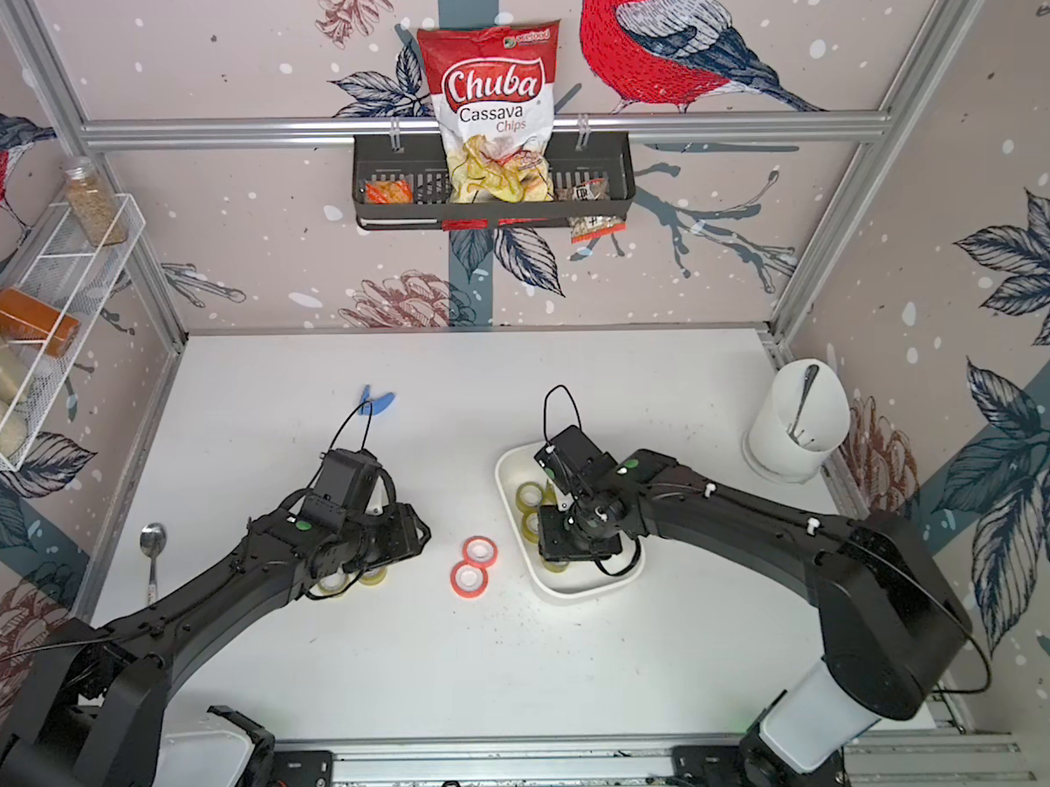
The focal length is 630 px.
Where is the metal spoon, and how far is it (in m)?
(154, 539), 0.940 m
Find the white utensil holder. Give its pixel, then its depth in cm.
(804, 415), 97.4 cm
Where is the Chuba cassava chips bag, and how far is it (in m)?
(492, 85), 0.817 m
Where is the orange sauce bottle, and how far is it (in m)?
(12, 315), 0.722 m
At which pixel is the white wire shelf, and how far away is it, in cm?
(42, 321), 73.3 cm
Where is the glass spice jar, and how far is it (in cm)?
(94, 210), 86.5 cm
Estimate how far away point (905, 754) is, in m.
0.777
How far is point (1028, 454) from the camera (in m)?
0.747
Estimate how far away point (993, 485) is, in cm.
79.7
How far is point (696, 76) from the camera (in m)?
0.922
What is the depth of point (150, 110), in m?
0.928
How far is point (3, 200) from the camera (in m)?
0.823
